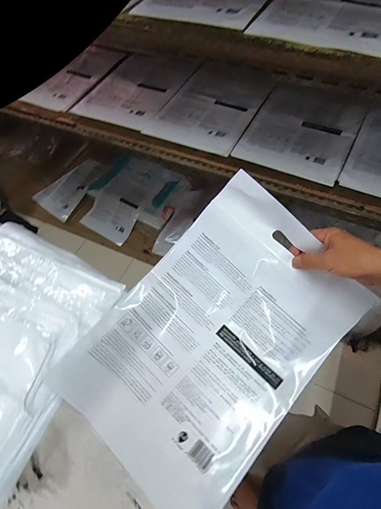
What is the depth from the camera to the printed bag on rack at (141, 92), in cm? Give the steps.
Edges: (69, 111), (198, 64)
Actual size across the view ≈ 50.1 cm
Apparent size = sqrt((198 - 69)^2 + (111 - 64)^2) = 137 px
Focal length ≈ 300 px
Distance = focal length * actual size / apparent size = 300 * 50.1 / 137 = 109.7 cm
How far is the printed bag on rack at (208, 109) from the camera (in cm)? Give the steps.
Edges: (142, 132), (273, 82)
Actual size across the view ≈ 47.3 cm
Apparent size = sqrt((273 - 142)^2 + (132 - 82)^2) = 140 px
Distance = focal length * actual size / apparent size = 300 * 47.3 / 140 = 101.4 cm
